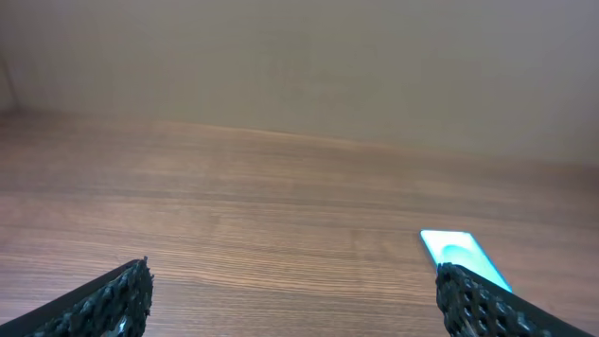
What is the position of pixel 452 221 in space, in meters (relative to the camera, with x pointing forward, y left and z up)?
(0.423, -0.213, -0.074)

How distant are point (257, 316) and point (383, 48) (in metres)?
0.48

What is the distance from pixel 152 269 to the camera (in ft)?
0.99

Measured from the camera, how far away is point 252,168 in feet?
1.62

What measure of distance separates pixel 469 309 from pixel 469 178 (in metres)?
0.53

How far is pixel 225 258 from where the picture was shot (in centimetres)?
32.4

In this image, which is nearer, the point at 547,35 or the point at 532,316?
the point at 532,316

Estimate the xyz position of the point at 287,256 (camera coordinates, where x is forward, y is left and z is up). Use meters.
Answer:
(0.337, 0.014, -0.096)

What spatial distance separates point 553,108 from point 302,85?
50.1 centimetres

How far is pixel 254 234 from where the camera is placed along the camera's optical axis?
36.1 cm

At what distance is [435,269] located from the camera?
1.121 ft

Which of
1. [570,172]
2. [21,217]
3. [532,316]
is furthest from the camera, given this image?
[570,172]

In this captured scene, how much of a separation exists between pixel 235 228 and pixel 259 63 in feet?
1.08

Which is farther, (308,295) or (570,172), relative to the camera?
(570,172)

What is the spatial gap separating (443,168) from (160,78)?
0.56 m

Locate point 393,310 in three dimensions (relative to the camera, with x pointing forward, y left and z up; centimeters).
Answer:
(29.0, -8.9, -13.5)

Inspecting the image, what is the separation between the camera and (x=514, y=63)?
1.834 feet

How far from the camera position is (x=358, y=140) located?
637 millimetres

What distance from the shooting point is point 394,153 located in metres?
0.60

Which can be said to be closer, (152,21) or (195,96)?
(152,21)

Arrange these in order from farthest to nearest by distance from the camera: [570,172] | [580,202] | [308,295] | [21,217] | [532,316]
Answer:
[570,172] > [580,202] > [21,217] > [308,295] > [532,316]

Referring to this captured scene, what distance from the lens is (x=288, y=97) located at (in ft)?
1.95

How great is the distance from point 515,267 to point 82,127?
0.71m
